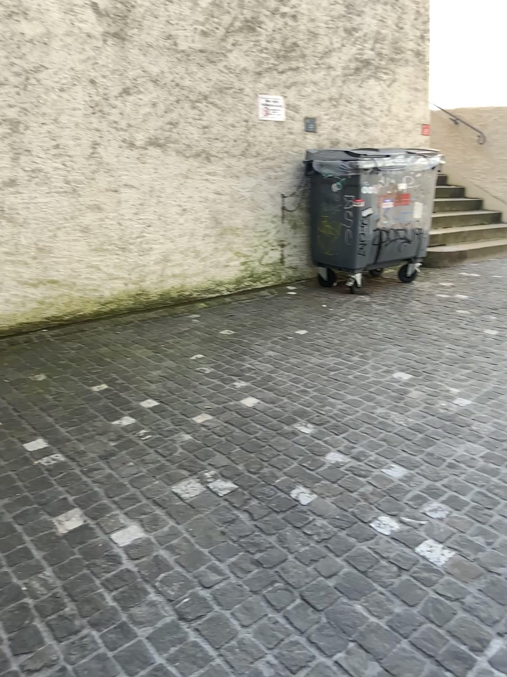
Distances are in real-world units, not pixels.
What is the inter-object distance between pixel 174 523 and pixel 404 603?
0.86 meters

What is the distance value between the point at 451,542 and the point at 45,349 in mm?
3036

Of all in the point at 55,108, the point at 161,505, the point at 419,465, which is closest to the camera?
the point at 161,505

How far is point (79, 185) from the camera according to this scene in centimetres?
434

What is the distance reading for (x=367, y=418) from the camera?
2918 millimetres

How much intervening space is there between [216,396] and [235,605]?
1.55 m

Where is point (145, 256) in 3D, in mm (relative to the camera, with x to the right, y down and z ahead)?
(-928, -678, 4781)

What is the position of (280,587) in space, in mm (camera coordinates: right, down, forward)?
(81, 799, 1799)

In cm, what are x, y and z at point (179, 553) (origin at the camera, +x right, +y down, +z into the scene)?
(-26, 75, 196)

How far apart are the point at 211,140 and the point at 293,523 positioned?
3.78 meters

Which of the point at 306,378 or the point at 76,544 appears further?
the point at 306,378

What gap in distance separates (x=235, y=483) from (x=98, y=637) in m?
0.86

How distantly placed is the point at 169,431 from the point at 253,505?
75 centimetres

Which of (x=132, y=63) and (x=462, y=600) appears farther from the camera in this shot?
(x=132, y=63)

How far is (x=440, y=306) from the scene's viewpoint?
4988 mm

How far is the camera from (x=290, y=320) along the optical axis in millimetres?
4629

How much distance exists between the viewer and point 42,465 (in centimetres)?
251

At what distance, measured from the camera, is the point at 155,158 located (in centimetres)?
467

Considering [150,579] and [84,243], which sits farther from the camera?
[84,243]

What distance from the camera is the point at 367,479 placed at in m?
2.38

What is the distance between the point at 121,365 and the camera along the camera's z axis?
3666 millimetres

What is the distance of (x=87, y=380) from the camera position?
11.3 feet

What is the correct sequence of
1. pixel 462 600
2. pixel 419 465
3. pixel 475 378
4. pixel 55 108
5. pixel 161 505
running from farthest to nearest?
pixel 55 108 > pixel 475 378 > pixel 419 465 > pixel 161 505 > pixel 462 600
